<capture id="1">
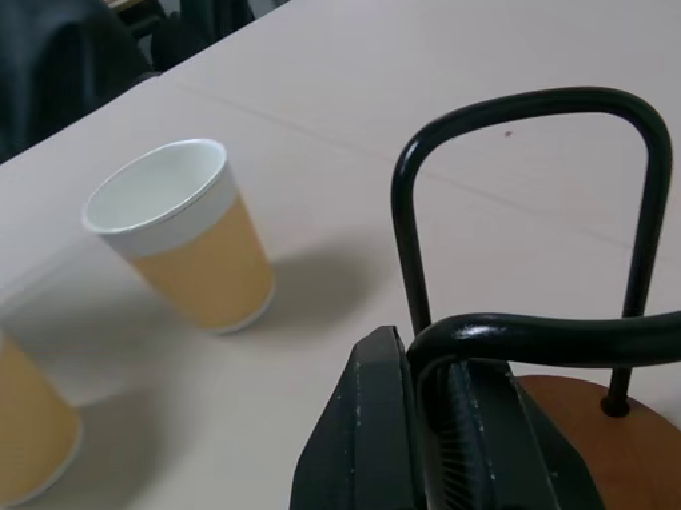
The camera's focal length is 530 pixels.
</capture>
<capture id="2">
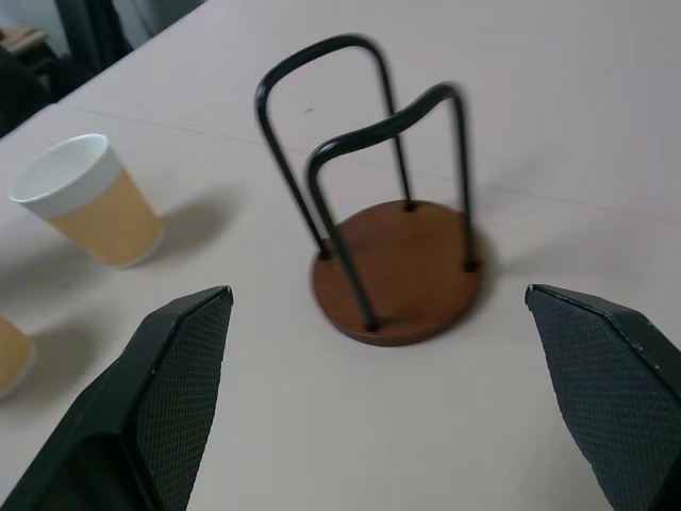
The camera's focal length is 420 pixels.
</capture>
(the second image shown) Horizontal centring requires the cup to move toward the right.
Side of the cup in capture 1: left.
